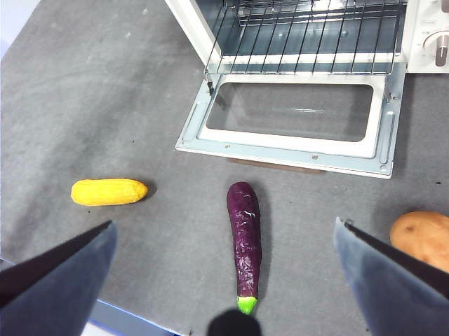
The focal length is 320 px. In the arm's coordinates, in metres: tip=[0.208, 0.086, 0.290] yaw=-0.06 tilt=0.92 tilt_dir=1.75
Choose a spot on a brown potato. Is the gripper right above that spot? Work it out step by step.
Brown potato: at (421, 240)
Spot straight below the gripper: (300, 303)
Error right in the picture ≈ 0.125 m
Error up in the picture ≈ 0.046 m
Picture right, in the arm's axes = (cos(yaw), sin(yaw)) = (cos(-0.06), sin(-0.06)) = (0.998, -0.060)
Picture up, in the arm's axes = (-sin(yaw), cos(yaw)) = (0.060, 0.998)
Move = error right × picture right + error up × picture up = 0.125 × (0.998, -0.060) + 0.046 × (0.060, 0.998) = (0.128, 0.038) m
New position = tip + move = (0.208, 0.086) + (0.128, 0.038) = (0.336, 0.124) m
Length of the move = √(0.128² + 0.038²) = 0.134 m
Lined up (within 0.02 m)? 0.134 ≥ 0.02, so no
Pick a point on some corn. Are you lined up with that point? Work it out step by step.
Corn: at (109, 191)
Spot straight below the gripper: (300, 303)
Error right in the picture ≈ -0.265 m
Error up in the picture ≈ 0.160 m
Picture right, in the arm's axes = (cos(yaw), sin(yaw)) = (cos(-0.06), sin(-0.06)) = (0.998, -0.060)
Picture up, in the arm's axes = (-sin(yaw), cos(yaw)) = (0.060, 0.998)
Move = error right × picture right + error up × picture up = -0.265 × (0.998, -0.060) + 0.160 × (0.060, 0.998) = (-0.255, 0.176) m
New position = tip + move = (0.208, 0.086) + (-0.255, 0.176) = (-0.047, 0.262) m
Length of the move = √((-0.255)² + 0.176²) = 0.310 m
Lined up (within 0.02 m)? 0.310 ≥ 0.02, so no
